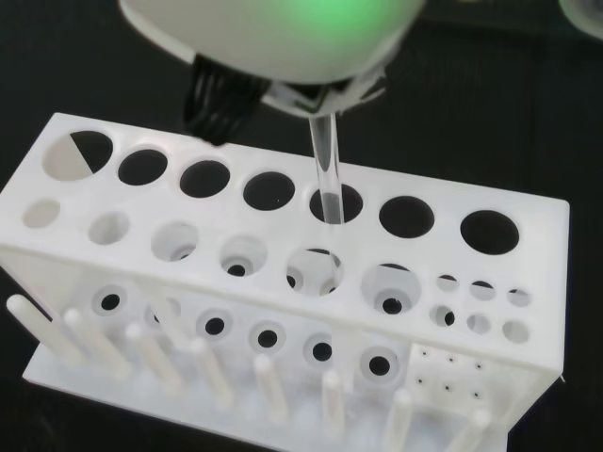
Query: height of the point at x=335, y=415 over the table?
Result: Its height is 3.4 centimeters.
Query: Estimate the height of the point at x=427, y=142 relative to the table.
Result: Its height is 0.0 centimeters.
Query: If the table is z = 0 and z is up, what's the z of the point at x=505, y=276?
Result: It's 8.5 centimeters up.
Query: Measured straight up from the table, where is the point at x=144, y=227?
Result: Its height is 8.6 centimeters.
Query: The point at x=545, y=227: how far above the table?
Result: It's 8.6 centimeters up.
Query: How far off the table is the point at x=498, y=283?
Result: Its height is 8.5 centimeters.
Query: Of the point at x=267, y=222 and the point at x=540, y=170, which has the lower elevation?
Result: It's the point at x=540, y=170.
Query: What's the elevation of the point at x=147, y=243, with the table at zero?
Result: Its height is 8.6 centimeters.
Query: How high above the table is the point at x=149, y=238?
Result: Its height is 8.6 centimeters.
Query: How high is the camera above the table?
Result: The camera is at 27.7 centimeters.
